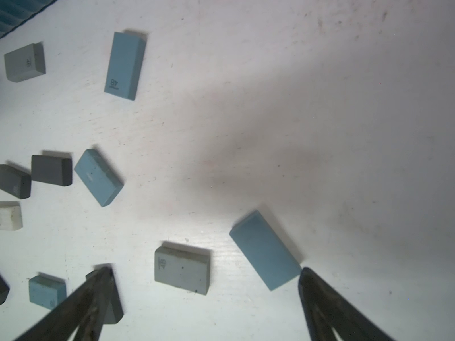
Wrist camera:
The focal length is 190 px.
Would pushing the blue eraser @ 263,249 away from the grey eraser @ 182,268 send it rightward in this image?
yes
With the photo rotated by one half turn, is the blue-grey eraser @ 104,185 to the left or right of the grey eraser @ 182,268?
right
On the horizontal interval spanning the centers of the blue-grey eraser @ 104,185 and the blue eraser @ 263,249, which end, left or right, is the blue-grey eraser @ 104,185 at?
left
